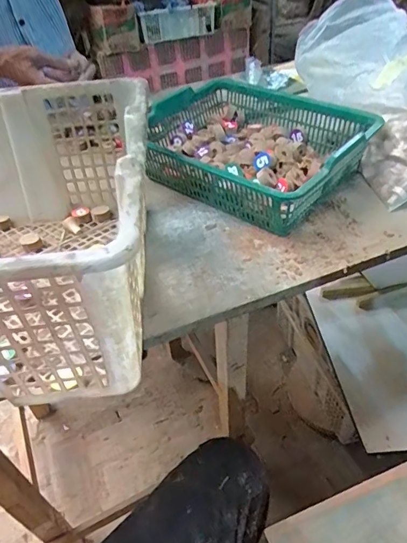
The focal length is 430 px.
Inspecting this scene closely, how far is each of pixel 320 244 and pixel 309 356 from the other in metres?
0.796

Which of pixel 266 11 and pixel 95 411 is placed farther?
pixel 266 11

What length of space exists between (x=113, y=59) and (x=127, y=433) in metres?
1.955

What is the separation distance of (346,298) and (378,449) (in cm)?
38.4

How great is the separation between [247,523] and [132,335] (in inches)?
13.00

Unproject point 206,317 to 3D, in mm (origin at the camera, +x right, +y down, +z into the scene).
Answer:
(4, 47, 445)

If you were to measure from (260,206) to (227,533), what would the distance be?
14.76 inches

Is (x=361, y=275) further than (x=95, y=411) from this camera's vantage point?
No

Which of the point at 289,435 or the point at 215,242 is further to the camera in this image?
the point at 289,435

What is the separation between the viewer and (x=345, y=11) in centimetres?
64.4

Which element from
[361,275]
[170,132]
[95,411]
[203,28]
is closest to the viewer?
[170,132]

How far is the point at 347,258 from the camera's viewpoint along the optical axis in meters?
0.490

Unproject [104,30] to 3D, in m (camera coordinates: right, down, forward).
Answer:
(-0.489, -1.187, 2.128)

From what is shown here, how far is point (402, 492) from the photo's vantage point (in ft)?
1.661

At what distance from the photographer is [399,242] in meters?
0.501

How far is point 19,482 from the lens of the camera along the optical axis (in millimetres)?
693

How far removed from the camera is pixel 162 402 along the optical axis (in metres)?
1.229

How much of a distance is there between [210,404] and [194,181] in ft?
2.644

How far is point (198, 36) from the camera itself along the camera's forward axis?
2.400 m

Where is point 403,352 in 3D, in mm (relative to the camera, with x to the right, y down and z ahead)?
(440, 177, 950)

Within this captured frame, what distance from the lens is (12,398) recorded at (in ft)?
1.163

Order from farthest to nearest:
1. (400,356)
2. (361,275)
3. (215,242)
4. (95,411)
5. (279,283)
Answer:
(95,411)
(361,275)
(400,356)
(215,242)
(279,283)

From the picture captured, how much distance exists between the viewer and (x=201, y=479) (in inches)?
20.71
